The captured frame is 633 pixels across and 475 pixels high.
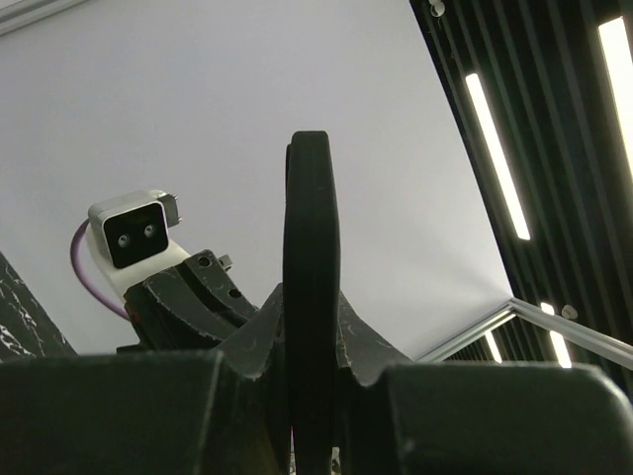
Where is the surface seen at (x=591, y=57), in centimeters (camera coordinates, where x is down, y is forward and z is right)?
(-78.9, 164.3, 118.0)

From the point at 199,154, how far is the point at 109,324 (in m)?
0.398

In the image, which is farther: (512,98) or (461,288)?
(512,98)

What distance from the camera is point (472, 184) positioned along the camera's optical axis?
3.042 ft

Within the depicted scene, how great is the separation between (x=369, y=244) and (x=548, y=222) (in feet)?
6.594

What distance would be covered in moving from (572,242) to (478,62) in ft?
3.982

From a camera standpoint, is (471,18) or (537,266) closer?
(471,18)

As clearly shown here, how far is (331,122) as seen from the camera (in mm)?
829

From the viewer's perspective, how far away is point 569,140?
1.950m

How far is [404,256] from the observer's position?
3.040 feet

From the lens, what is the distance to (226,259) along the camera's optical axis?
0.287 m

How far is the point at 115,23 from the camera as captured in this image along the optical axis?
0.713 meters

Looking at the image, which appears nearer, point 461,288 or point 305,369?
point 305,369

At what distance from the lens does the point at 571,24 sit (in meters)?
1.644

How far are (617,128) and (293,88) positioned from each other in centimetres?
166.2

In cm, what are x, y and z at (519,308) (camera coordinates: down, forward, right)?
(17.0, 97.2, 51.2)

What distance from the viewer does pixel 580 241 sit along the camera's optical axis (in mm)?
2243
